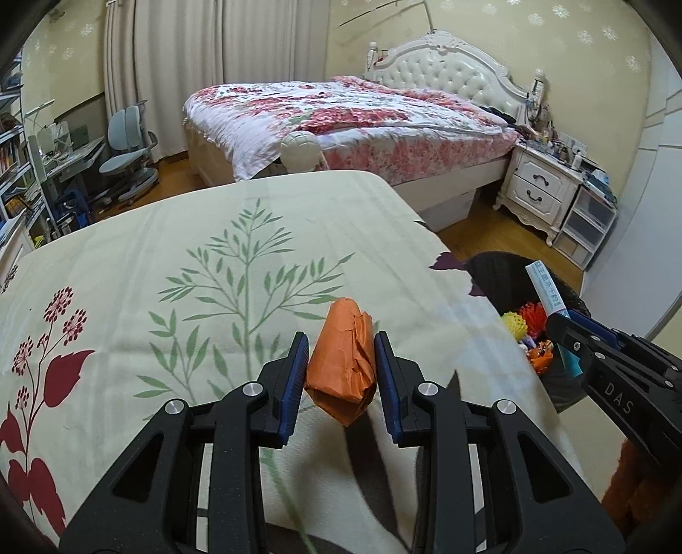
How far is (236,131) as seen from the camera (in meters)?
0.65

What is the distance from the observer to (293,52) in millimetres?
2162

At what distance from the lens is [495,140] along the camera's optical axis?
1148mm

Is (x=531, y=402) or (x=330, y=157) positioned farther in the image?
(x=330, y=157)

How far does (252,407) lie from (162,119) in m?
2.96

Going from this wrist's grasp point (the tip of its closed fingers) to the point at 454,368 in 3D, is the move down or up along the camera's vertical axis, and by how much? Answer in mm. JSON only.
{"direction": "down", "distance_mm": 31}

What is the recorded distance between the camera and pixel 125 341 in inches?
5.95

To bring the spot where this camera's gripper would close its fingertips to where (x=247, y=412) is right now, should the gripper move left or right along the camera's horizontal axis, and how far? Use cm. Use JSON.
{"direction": "left", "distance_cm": 2.7}

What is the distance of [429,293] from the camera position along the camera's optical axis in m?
0.21

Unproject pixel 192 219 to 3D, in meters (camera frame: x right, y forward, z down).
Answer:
(-0.179, 0.272, -0.066)

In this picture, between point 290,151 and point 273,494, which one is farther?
point 290,151

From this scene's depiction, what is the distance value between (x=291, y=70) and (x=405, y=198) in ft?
8.58

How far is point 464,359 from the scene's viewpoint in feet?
0.56

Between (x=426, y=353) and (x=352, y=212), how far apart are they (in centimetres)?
18.3

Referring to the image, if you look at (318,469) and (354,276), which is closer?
(318,469)

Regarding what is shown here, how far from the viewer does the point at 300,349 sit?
0.341 feet

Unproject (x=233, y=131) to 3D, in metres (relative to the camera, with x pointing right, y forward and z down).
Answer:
(-0.333, 0.672, -0.444)

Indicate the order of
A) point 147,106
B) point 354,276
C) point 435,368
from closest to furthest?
1. point 435,368
2. point 354,276
3. point 147,106

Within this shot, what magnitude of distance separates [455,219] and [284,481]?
62.67 inches

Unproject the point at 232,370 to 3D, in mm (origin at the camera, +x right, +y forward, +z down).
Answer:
(-71, 152, 61)

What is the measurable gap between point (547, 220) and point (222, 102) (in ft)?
7.10

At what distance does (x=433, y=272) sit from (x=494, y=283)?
220mm

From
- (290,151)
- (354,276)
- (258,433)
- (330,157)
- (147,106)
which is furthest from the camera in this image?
(147,106)

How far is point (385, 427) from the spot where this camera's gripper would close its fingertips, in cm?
5.9

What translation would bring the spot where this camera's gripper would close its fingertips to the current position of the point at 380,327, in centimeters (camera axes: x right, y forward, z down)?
(2.8, 5.5, 0.3)

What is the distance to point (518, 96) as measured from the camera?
1356mm

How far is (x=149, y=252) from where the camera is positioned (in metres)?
0.23
